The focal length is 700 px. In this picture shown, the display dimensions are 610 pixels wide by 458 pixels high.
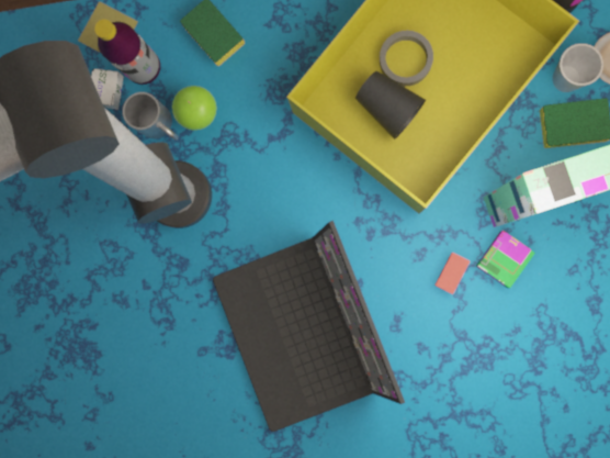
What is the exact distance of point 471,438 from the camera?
1.24 meters

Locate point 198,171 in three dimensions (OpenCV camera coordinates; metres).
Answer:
(-0.195, -0.104, 1.275)

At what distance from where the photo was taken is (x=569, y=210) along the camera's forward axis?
125.8 centimetres

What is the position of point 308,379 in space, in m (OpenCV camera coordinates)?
(0.007, 0.273, 1.259)

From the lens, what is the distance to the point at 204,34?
1.30 m

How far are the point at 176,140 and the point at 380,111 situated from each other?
14.69 inches

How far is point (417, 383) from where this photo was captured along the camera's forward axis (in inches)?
49.48

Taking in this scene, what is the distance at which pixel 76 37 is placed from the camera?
1345 millimetres

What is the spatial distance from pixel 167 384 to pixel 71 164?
68.5 cm

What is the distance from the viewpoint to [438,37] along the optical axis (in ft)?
4.24

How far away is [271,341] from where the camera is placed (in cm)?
126.8

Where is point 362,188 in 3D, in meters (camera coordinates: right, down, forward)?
(0.106, -0.075, 1.287)

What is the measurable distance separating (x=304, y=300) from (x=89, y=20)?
2.214ft

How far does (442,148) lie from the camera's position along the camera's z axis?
127.9 centimetres

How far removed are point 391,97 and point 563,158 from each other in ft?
1.11

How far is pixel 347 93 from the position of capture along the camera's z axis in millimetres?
1298
